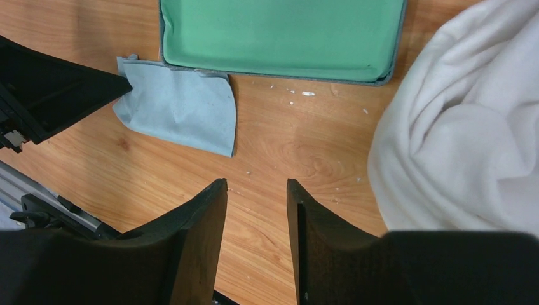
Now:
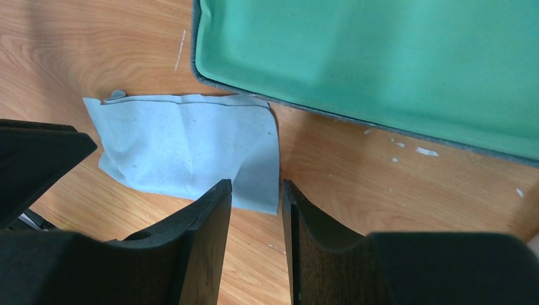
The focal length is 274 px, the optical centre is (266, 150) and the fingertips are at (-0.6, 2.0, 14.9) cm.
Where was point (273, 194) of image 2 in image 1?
[230, 142]
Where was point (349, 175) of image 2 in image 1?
[268, 120]
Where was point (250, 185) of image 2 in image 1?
[216, 134]
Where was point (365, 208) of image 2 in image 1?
[281, 143]
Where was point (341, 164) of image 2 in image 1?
[262, 113]
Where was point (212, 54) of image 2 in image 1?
[174, 49]
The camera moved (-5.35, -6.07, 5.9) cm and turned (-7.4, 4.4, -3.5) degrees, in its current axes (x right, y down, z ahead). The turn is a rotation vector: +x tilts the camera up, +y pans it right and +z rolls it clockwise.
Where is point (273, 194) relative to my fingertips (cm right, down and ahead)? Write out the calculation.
Match in image 1: (230, 142)
Lens distortion: small
With the camera's turn undone = (230, 142) rotated by (7.4, -4.4, 3.5) degrees = (209, 103)
Parallax in y = 103 − 194 = -91 px
Pixels from centre = 103 − 150 = -47 px
Depth = (focal length × move down − pixels from centre × move ahead) ÷ parallax = (274 × (-6.07) − (-47) × 5.9) ÷ (-91) = (-1663.18 − (-277.3)) ÷ (-91) = -1385.88 ÷ (-91) = 15.2 cm
Right of the camera = (x − centre x) × depth ÷ focal length = (273 − 266) × 15.2 ÷ 274 = 0.4 cm
Down from the camera = (y − centre y) × depth ÷ focal length = (194 − 150) × 15.2 ÷ 274 = 2.4 cm
Offset = (right, down, depth) − fingertips = (0.4, 2.4, 15.2) − (-0.6, 2.0, 14.9) = (1.0, 0.4, 0.3) cm
Between the fingers? yes
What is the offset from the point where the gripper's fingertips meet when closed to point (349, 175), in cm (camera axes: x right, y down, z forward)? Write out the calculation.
Match in image 1: (268, 120)
Lens distortion: small
With the camera's turn undone = (268, 120) rotated by (7.4, -4.4, 3.5) degrees = (250, 83)
Parallax in x = 250 − 349 = -99 px
Pixels from centre = 250 − 266 = -16 px
Depth = (focal length × move right − pixels from centre × move ahead) ÷ parallax = (274 × (-5.35) − (-16) × 5.9) ÷ (-99) = (-1465.9 − (-94.4)) ÷ (-99) = -1371.5 ÷ (-99) = 13.9 cm
Right of the camera = (x − centre x) × depth ÷ focal length = (349 − 266) × 13.9 ÷ 274 = 4.2 cm
Down from the camera = (y − centre y) × depth ÷ focal length = (175 − 150) × 13.9 ÷ 274 = 1.3 cm
Offset = (right, down, depth) − fingertips = (4.2, 1.3, 13.9) − (-0.6, 2.0, 14.9) = (4.8, -0.7, -1.0) cm
Between the fingers? maybe
